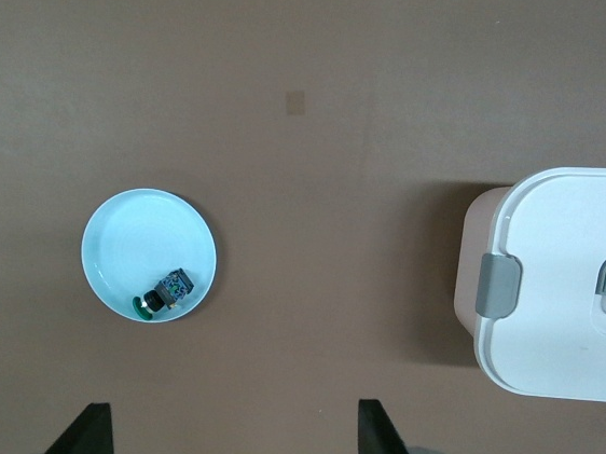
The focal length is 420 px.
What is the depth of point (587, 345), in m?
0.41
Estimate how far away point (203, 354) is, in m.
0.60
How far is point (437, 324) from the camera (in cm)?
57.7
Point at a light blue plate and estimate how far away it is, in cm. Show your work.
Position in the image: (145, 235)
Opposite edges: (82, 255), (216, 255)
Size in the image = 216 − 82 = 134 px
Physical size ≈ 18.5 cm
Distance from the camera = focal length × physical size ÷ size in the image = 420 × 18.5 ÷ 134 = 58.0 cm
